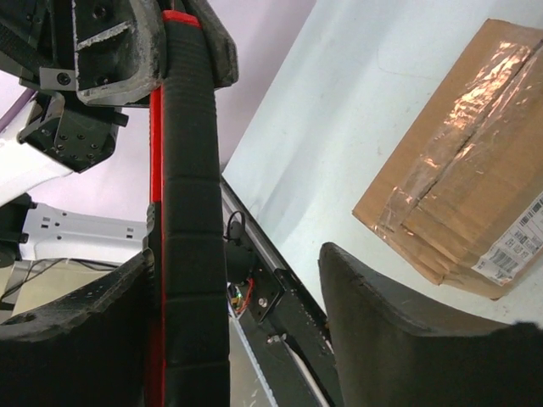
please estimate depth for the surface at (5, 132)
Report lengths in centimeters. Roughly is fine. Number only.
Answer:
30
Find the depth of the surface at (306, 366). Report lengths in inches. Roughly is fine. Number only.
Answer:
18
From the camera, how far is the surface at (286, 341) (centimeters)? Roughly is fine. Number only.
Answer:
51
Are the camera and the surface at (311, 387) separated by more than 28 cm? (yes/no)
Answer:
Yes.
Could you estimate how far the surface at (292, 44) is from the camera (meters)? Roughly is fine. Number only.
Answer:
0.78
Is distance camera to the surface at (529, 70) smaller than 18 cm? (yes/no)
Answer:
No.
